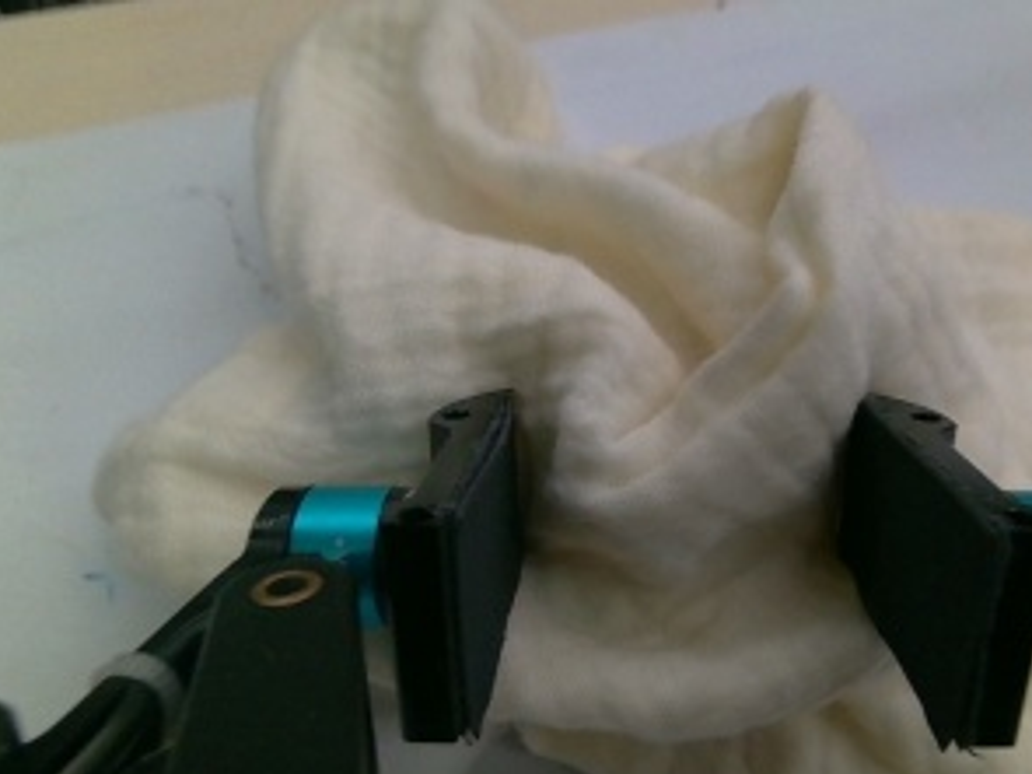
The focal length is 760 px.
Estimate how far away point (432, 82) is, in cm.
14.4
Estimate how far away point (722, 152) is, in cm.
13.5
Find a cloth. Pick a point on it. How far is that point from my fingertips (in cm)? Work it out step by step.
Where the fingertips would meet: pixel (673, 470), depth ~ 11.4 cm
Cloth: pixel (697, 285), depth ~ 11.5 cm
Ahead = object depth - fingertip depth = 11.5 - 11.4 = 0.1 cm
Right of the fingertips ~ 0.4 cm
Down from the fingertips ~ -2.8 cm
Distance = sqrt(ahead**2 + right**2 + down**2) = sqrt(0.1**2 + 0.4**2 + (-2.8)**2) = 2.8 cm
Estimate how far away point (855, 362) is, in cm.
9.9
